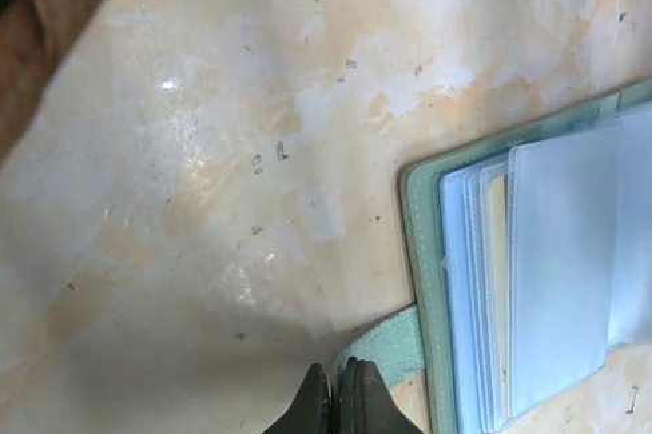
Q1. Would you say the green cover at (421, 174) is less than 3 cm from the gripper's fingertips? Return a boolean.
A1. False

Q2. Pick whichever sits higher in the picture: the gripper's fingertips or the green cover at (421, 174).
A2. The green cover at (421, 174)

